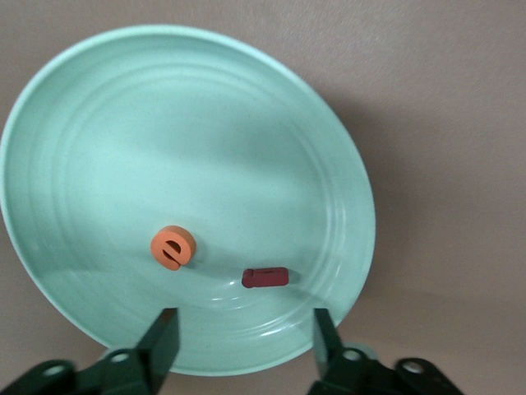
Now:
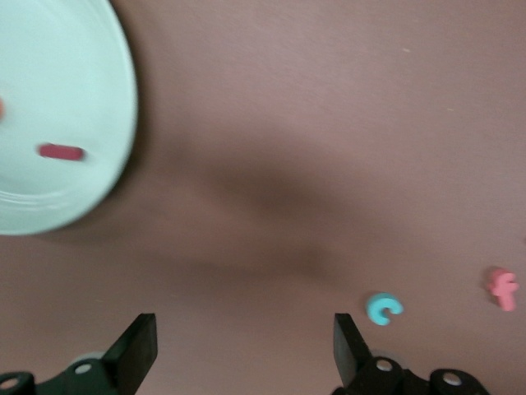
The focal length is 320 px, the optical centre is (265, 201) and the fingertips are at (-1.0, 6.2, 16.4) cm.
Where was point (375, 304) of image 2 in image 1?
out of view
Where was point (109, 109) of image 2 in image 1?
[316, 221]
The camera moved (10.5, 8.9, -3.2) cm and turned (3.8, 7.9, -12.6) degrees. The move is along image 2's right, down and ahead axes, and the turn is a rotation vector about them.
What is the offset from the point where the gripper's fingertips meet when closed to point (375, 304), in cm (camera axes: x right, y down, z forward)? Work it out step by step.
Same point in image 1: out of view, so can't triangulate
Depth by eye ≈ 24.7 cm
Right of the camera = (x - centre x) * depth / focal length = (375 - 265) * 24.7 / 320 = 8.5 cm
Down from the camera = (y - centre y) * depth / focal length = (304 - 201) * 24.7 / 320 = 8.0 cm
From the fingertips = (right, down, depth) - fingertips = (8.5, 8.0, 24.7) - (-1.0, 6.2, 16.4) = (9.5, 1.8, 8.3) cm
Is that point where the fingertips would close? no
